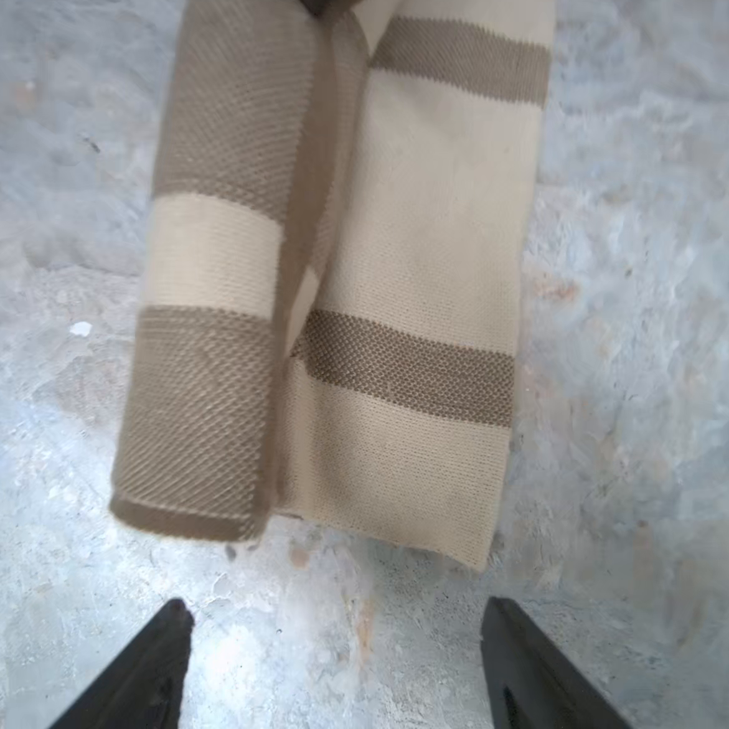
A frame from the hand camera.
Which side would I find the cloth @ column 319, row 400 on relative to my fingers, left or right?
left

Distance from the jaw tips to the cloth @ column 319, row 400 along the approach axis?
about 10.9 cm

